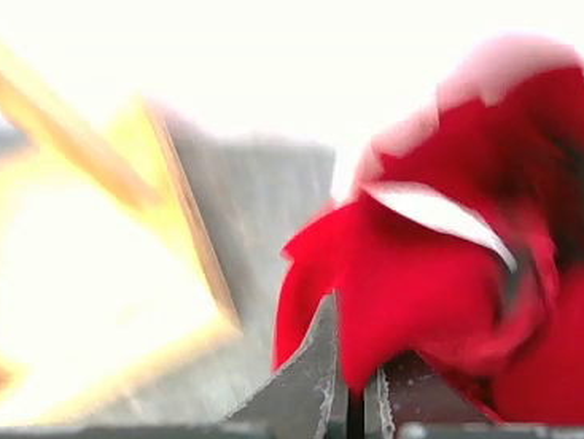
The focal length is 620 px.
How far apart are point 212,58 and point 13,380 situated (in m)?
0.351

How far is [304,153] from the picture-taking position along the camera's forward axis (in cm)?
63.4

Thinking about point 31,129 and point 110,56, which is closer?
point 31,129

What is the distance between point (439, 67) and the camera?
0.473 meters

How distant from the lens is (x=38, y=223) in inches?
26.71

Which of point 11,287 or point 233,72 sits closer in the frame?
point 233,72

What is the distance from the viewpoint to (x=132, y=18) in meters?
0.523

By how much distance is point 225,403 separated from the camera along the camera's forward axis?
538 millimetres

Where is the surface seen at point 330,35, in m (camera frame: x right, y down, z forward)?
(0.030, -0.140, 0.474)

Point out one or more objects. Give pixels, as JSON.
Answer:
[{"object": "red skirt", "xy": [468, 271]}]

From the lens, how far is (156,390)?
56.1 cm

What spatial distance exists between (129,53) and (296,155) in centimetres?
18.1

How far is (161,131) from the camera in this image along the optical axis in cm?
65.1

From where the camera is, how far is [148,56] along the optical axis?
1.856 feet

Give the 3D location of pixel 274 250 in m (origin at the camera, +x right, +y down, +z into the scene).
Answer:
(-0.015, 0.029, 0.593)

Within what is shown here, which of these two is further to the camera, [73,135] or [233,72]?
[233,72]

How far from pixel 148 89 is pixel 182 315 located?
22.5cm

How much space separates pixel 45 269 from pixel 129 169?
0.197 m
